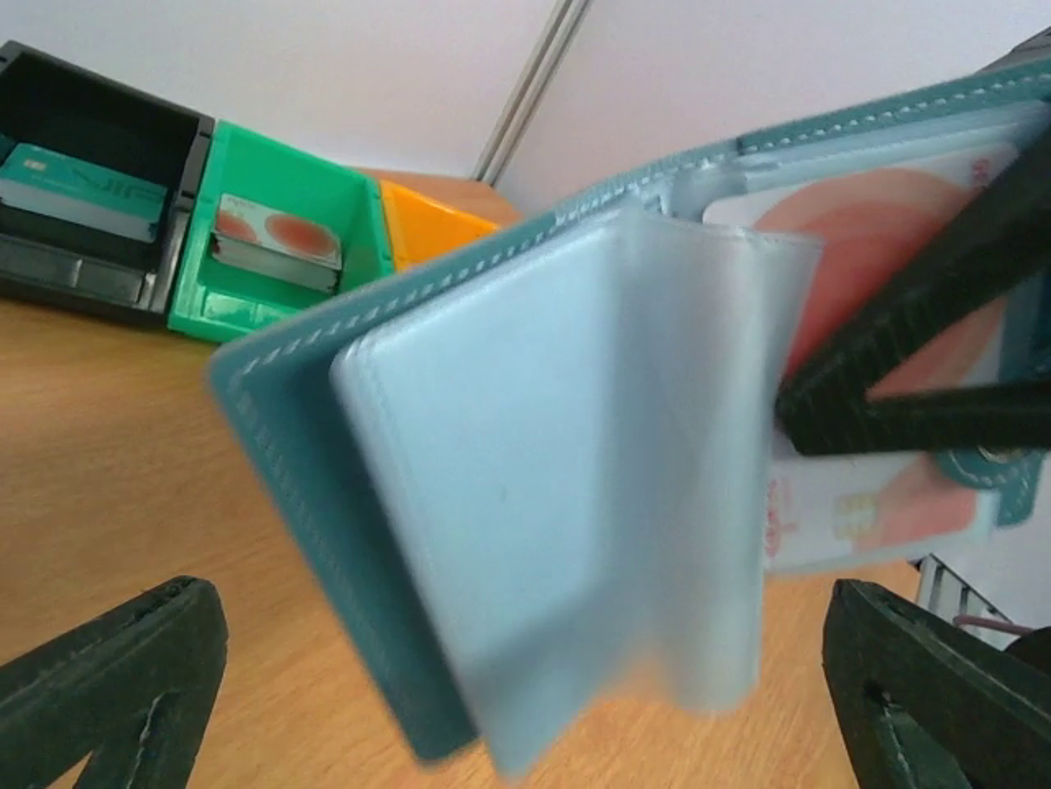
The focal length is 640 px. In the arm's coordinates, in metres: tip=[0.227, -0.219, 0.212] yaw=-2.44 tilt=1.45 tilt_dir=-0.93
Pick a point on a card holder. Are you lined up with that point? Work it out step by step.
Card holder: pixel (271, 382)
Spot straight below the gripper: (468, 684)
Offset right in the image ≈ -0.046 m
Offset up in the image ≈ 0.012 m
Image right, in the arm's axes = (cos(yaw), sin(yaw)) = (cos(-2.44), sin(-2.44)) = (-0.764, -0.645)
Image up, in the arm's axes = (-sin(yaw), cos(yaw)) = (0.645, -0.764)
Move = offset right × image right + offset up × image up = -0.046 × (-0.764, -0.645) + 0.012 × (0.645, -0.764) = (0.043, 0.021) m
Goal = tip + move = (0.227, -0.219) + (0.043, 0.021) = (0.270, -0.198) m
Length of the move = √(0.043² + 0.021²) = 0.048 m
Lined up (within 0.02 m)? 0.048 ≥ 0.02, so no
